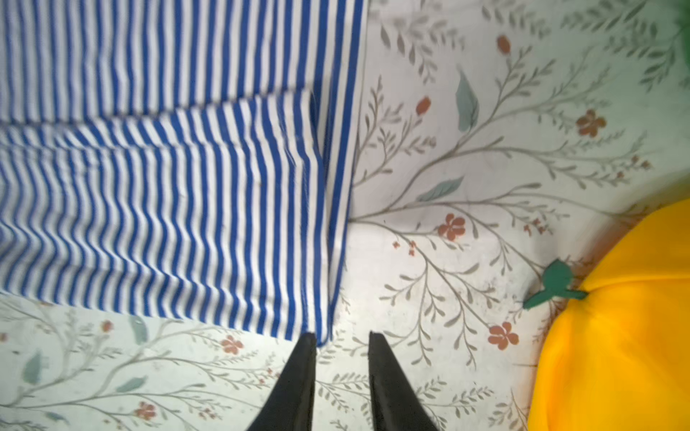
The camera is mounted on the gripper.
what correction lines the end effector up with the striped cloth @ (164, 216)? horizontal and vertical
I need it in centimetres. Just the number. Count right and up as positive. [-11.6, 1.6]
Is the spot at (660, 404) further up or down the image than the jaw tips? down
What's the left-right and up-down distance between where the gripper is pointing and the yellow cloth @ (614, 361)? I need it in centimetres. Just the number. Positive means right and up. [14.5, -3.6]
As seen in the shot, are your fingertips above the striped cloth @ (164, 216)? no
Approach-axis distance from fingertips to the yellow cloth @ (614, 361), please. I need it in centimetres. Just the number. 2.0
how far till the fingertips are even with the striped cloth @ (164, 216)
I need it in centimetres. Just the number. 7.4
